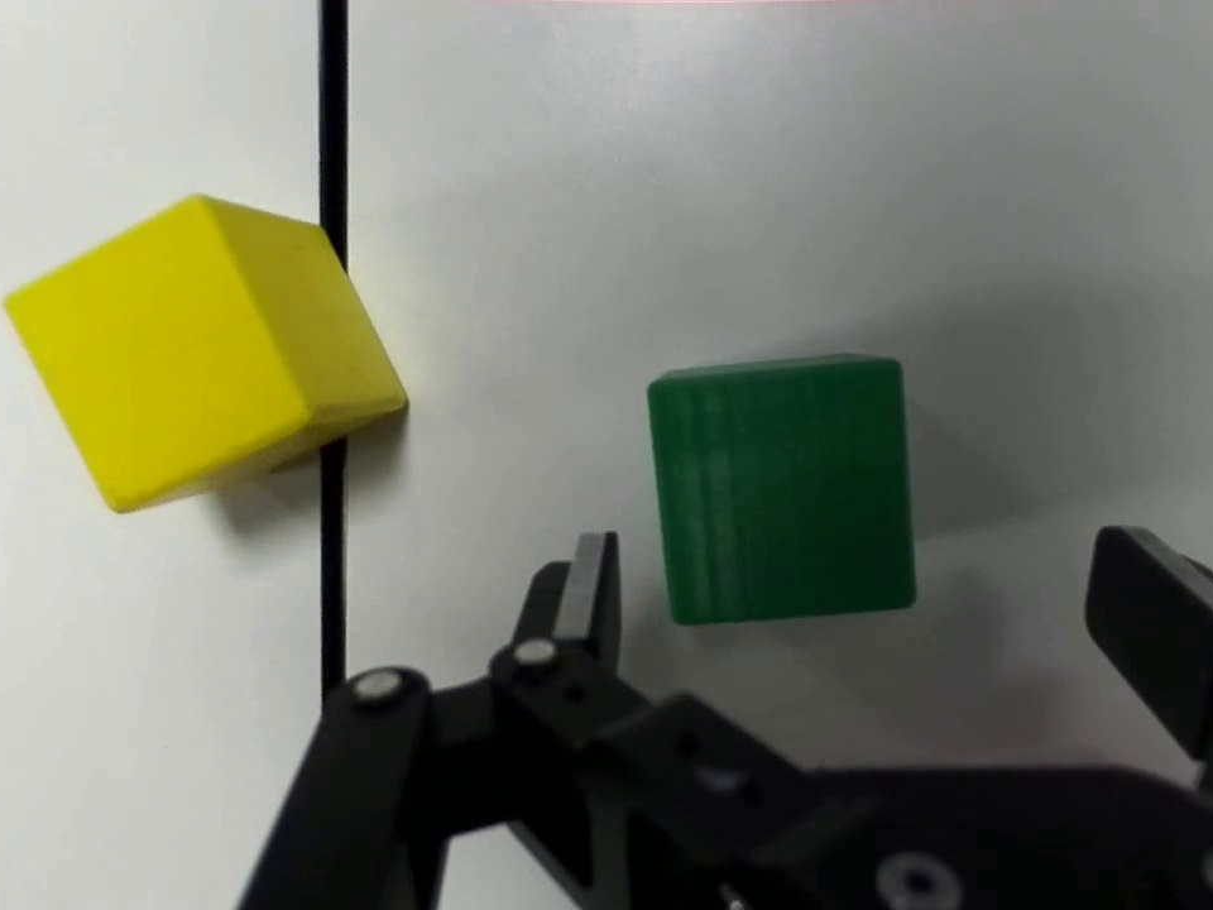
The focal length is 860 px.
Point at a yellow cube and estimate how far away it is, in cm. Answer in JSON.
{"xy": [196, 333], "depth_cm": 17.0}
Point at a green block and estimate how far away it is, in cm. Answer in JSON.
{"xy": [780, 431], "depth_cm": 16.6}
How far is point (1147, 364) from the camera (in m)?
0.210
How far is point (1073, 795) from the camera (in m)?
0.084
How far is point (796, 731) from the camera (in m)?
0.226
